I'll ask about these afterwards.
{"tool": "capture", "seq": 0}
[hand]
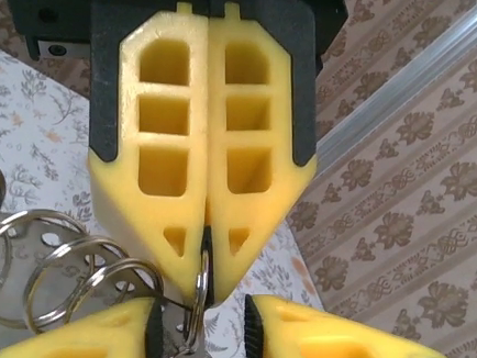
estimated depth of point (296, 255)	79.7 cm
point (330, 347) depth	7.5 cm
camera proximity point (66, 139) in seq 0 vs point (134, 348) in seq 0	Point (134, 348) in seq 0
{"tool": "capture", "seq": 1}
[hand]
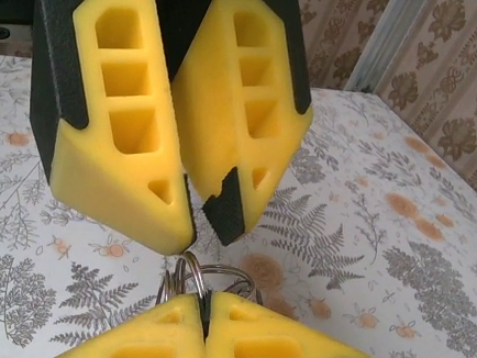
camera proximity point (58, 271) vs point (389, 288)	Point (58, 271)
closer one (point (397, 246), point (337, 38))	Point (397, 246)
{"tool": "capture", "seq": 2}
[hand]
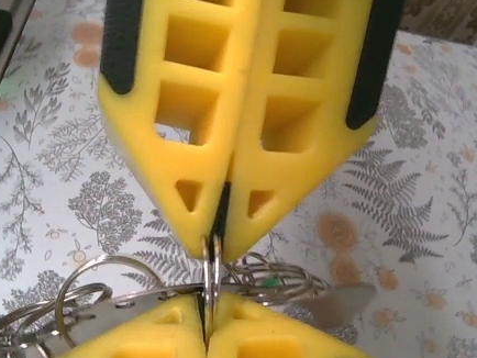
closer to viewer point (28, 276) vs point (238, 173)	Point (238, 173)
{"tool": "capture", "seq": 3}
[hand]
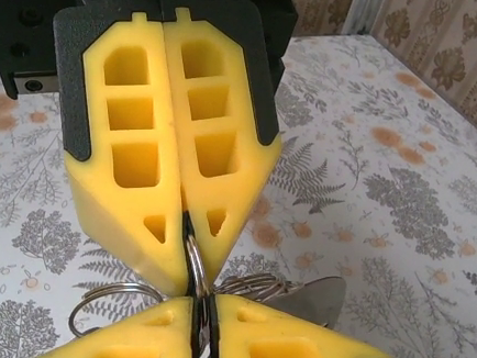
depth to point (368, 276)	42.1 cm
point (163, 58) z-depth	10.0 cm
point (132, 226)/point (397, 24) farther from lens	Point (397, 24)
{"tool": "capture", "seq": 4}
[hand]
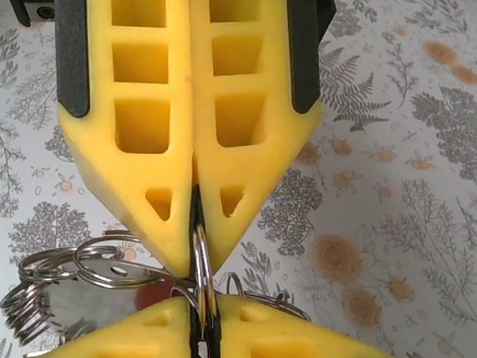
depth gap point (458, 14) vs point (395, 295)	23.9 cm
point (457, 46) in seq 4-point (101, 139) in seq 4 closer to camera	Point (101, 139) in seq 4
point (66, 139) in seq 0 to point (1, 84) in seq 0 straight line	10.2 cm
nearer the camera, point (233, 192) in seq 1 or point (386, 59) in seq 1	Point (233, 192) in seq 1
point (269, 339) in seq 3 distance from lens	7.3 cm
